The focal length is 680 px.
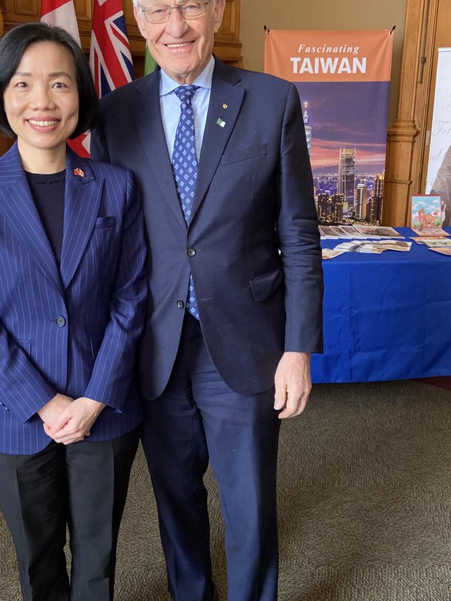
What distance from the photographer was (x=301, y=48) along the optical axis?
3828mm

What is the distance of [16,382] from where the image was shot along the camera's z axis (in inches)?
51.2

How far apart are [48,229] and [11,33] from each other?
379 mm

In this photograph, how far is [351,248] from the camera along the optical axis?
3.15 meters

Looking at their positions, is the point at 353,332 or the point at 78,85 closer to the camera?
the point at 78,85

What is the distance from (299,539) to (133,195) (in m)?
1.40

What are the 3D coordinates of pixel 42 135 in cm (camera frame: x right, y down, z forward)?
(-35, -32, 128)

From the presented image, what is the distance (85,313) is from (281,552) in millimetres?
1242

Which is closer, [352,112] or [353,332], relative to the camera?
[353,332]

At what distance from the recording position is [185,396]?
1539 mm

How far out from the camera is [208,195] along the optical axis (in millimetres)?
1374

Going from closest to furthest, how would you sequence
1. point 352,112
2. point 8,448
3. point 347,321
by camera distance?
point 8,448 → point 347,321 → point 352,112

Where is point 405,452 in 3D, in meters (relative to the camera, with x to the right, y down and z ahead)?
(0.74, 0.63, 2.85)

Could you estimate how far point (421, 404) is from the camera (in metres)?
3.33

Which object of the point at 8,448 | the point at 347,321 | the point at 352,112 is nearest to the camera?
the point at 8,448

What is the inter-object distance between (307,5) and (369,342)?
8.57ft

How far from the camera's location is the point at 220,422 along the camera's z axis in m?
1.51

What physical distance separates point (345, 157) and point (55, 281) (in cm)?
293

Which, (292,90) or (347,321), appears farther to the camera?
(347,321)

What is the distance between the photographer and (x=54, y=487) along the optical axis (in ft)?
4.61

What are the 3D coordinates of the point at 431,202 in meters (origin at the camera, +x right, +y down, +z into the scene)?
(1.05, -0.51, 3.50)

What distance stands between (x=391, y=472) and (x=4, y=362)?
1854mm

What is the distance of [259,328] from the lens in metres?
1.46
